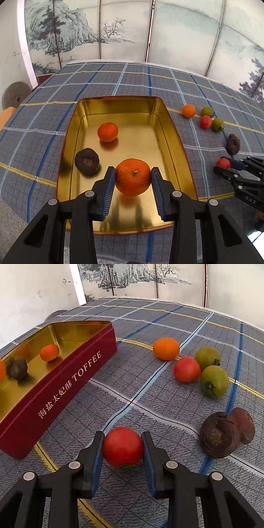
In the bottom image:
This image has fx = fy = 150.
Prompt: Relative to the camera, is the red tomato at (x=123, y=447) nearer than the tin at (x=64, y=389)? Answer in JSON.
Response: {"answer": true}

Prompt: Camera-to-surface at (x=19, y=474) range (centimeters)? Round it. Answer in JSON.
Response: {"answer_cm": 12}

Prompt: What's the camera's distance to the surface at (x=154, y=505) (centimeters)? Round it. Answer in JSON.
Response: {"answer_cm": 10}

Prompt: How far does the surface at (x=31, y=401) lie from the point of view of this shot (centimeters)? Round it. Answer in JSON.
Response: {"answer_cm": 13}

